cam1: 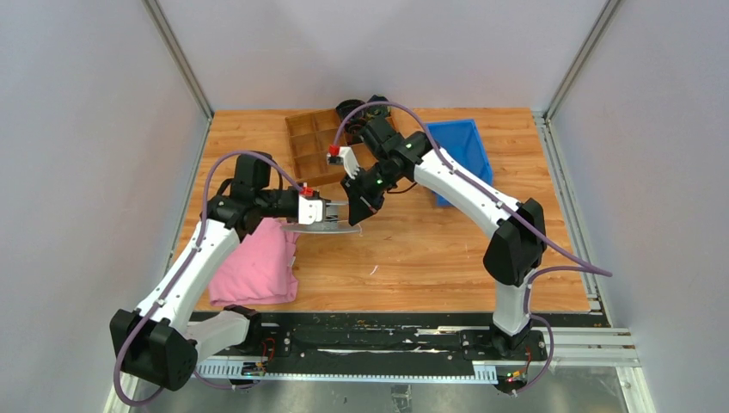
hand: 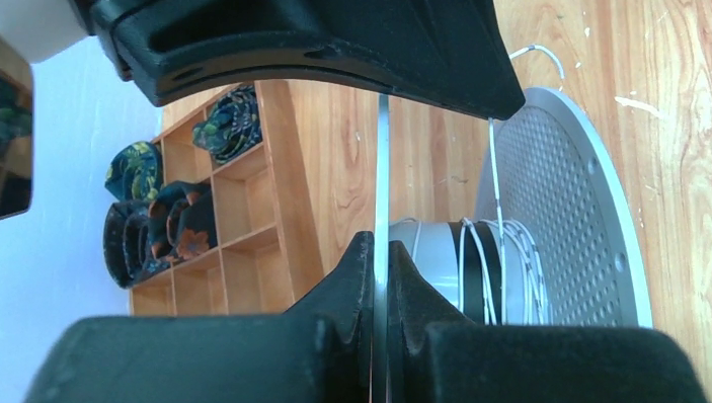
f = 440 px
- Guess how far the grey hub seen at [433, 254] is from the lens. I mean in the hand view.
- Approx. 168 mm
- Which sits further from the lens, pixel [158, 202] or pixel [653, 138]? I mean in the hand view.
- Pixel [158, 202]
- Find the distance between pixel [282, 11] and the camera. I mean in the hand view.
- Approx. 104 mm
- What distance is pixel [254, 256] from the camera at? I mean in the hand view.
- Approx. 489 mm
